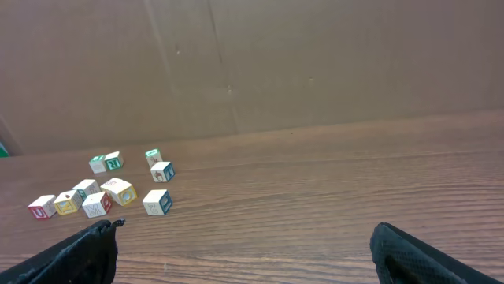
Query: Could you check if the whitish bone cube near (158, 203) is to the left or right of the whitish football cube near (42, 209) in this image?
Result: right
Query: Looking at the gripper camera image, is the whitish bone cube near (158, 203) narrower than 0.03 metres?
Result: no
